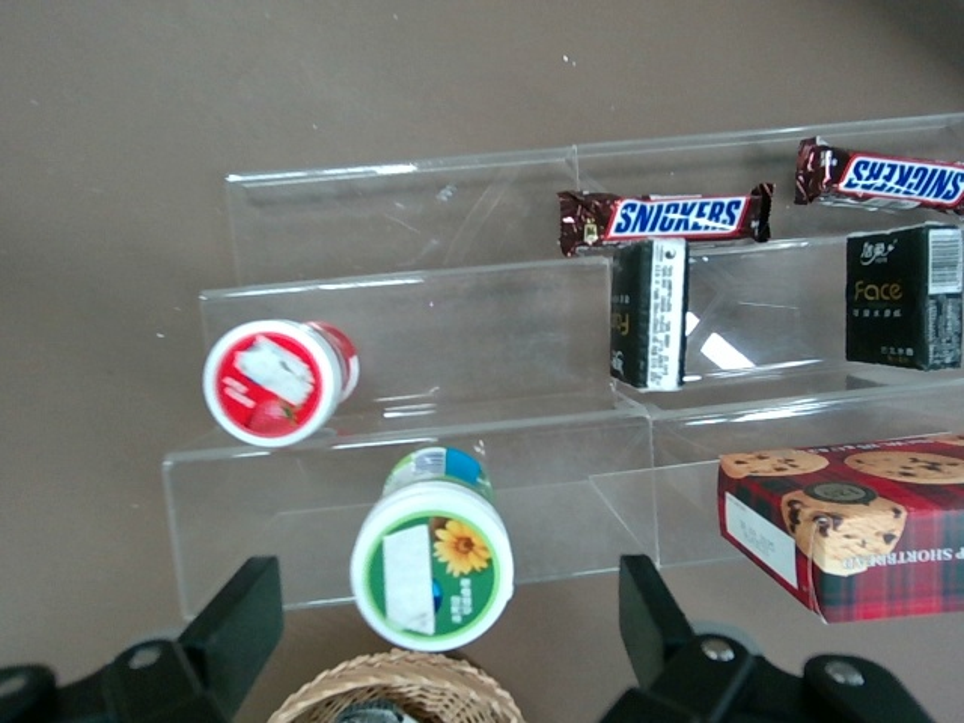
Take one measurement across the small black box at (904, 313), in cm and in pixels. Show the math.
Real size ≈ 7.3 cm
Endpoints: (904, 228), (904, 368)
Size in pixels = 368 - 228 = 140 px
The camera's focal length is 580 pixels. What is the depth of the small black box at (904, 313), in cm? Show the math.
Distance = focal length · real size / size in pixels = 580 · 7.3 / 140 = 30.2 cm
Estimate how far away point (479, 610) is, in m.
0.195
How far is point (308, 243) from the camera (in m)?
0.409
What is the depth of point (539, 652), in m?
0.442
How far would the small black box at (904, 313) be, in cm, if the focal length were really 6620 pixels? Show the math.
Distance = focal length · real size / size in pixels = 6620 · 7.3 / 140 = 345.2 cm
